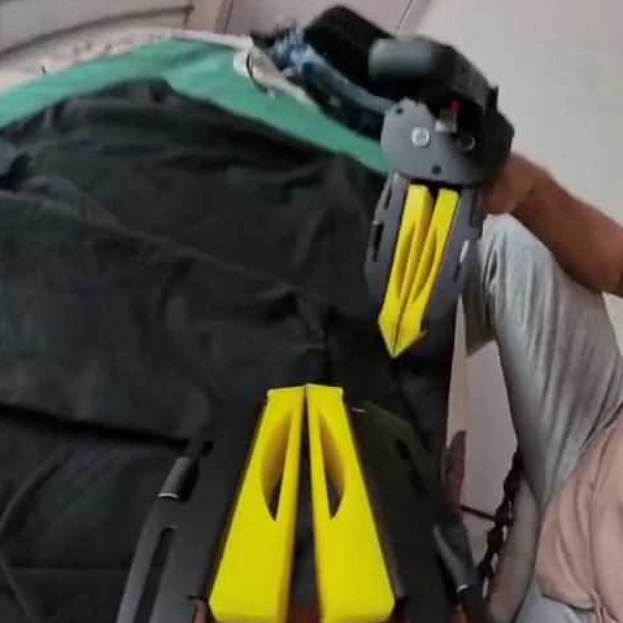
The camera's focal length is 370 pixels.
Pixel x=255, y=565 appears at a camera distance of 5.9 cm.
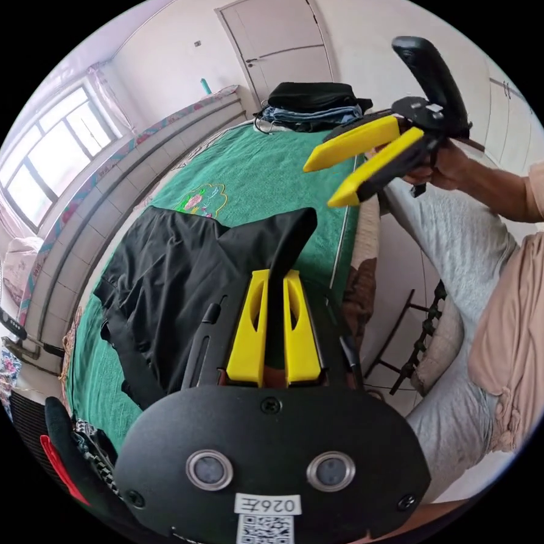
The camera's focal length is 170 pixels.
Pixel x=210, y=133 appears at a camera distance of 166.1 cm.
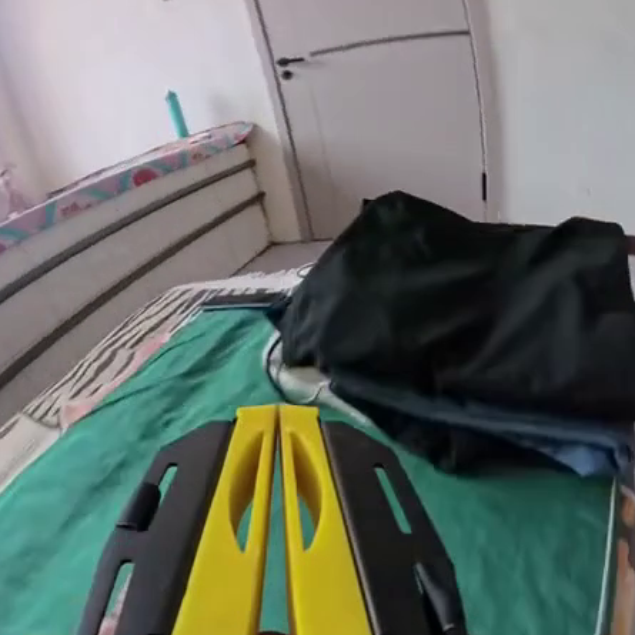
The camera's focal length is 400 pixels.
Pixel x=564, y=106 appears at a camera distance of 183.7 cm.
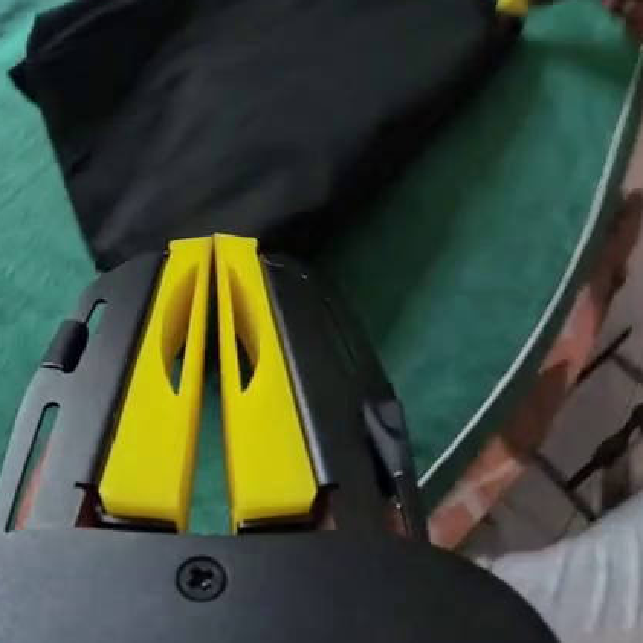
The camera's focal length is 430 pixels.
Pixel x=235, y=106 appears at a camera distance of 28.9 cm.
